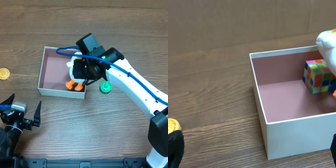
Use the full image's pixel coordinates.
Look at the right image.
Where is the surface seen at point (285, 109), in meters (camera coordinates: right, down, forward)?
(0.070, 0.053, 0.311)

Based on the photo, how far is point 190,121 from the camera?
0.308m

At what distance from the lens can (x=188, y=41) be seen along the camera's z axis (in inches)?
21.51

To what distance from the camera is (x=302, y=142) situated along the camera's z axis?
0.208m

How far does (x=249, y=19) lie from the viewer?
0.547 meters

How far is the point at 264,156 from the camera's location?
23.8 centimetres

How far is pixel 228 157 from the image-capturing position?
24.3 centimetres

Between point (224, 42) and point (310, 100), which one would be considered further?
point (224, 42)

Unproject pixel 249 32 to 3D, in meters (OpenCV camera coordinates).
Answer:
(-0.007, -0.196, 0.576)

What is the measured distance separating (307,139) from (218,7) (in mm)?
481

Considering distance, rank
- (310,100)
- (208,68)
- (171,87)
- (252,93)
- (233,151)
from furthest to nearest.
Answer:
(208,68) > (171,87) > (252,93) > (310,100) > (233,151)

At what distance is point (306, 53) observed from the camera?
33.8cm

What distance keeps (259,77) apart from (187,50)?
346mm

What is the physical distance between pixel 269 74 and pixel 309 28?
39.5cm

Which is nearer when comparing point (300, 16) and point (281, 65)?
point (281, 65)

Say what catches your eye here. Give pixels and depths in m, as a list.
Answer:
- box (318, 133): 0.200 m
- colourful cube (319, 77): 0.315 m

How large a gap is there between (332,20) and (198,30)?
544 mm

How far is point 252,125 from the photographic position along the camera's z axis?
28.8cm
